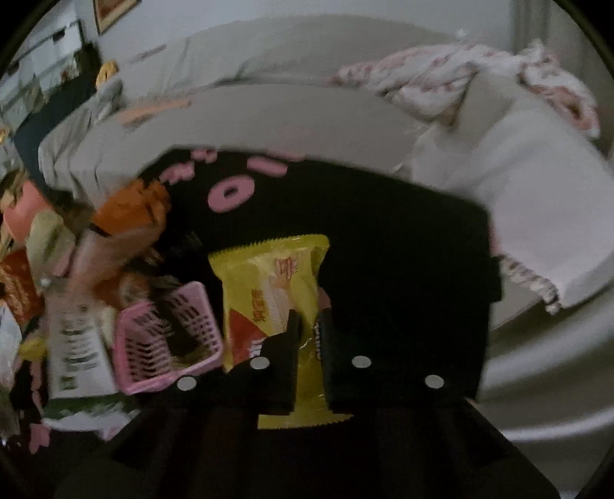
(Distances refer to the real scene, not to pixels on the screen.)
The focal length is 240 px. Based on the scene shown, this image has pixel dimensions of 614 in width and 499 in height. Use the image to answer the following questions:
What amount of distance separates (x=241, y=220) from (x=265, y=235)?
1.41 inches

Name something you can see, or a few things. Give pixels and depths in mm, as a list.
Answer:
- yellow snack packet (274, 283): 131 mm

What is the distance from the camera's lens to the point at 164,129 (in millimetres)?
533

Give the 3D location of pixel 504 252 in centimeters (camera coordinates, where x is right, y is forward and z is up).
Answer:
(28.6, 25.8, 0.8)

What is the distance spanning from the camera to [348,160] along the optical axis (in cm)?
34.8

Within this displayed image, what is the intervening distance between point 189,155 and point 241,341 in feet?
1.122

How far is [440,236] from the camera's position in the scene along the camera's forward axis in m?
0.187

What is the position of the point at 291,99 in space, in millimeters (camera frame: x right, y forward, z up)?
(-41, 523, 416)

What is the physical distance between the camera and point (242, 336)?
125mm

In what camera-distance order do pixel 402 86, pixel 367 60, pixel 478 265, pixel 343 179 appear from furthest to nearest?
pixel 367 60
pixel 402 86
pixel 343 179
pixel 478 265

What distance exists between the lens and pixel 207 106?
57.1cm

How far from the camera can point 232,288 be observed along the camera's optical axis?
138 mm

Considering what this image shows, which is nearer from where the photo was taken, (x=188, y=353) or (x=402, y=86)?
(x=188, y=353)

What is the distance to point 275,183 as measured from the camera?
0.826 ft

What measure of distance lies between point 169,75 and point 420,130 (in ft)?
3.935

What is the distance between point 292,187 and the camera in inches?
9.56

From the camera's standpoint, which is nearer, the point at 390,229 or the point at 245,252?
the point at 245,252

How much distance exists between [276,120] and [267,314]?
0.458m
